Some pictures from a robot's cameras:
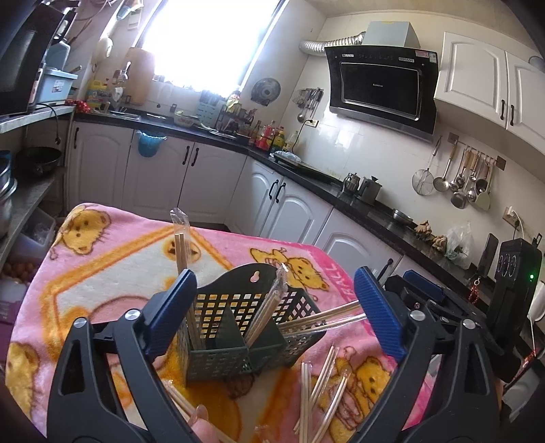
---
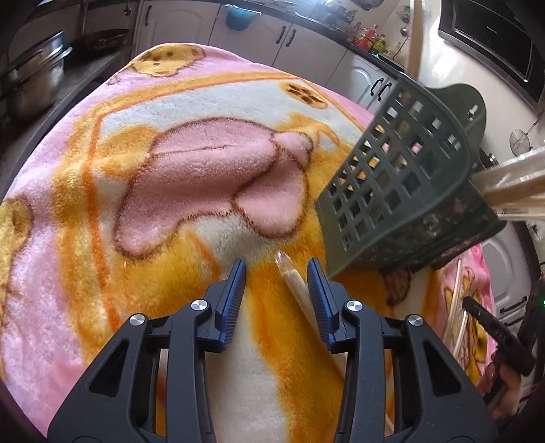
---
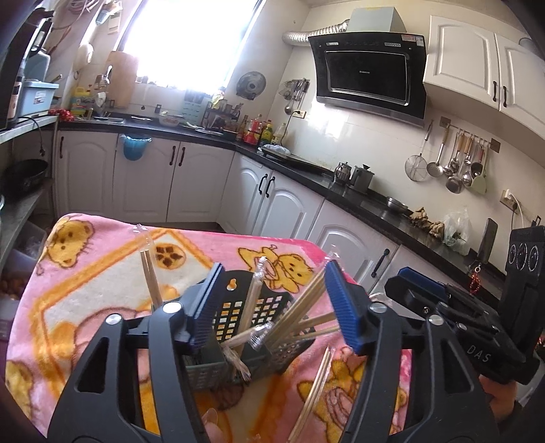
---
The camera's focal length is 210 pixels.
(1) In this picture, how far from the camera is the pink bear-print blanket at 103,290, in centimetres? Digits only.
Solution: 26
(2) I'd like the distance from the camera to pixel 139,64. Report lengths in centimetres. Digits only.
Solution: 110
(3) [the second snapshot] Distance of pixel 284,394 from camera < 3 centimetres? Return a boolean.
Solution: False
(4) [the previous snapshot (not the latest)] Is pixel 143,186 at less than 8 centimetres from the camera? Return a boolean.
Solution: False
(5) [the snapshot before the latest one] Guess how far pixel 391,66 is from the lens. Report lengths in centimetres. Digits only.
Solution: 72
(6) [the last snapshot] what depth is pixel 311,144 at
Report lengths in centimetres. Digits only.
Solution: 164
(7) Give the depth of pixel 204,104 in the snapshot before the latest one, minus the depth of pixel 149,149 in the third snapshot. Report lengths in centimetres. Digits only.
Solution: -86
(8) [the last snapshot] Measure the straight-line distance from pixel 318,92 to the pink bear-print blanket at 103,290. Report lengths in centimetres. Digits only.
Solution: 177
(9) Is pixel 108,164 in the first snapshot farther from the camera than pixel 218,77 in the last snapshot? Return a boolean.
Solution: False
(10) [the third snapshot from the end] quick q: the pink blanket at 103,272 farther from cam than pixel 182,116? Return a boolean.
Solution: False
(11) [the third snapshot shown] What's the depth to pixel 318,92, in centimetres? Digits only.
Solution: 145
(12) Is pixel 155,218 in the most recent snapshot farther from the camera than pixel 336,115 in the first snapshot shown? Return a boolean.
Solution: False
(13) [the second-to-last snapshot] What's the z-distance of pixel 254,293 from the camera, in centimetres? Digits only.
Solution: 11
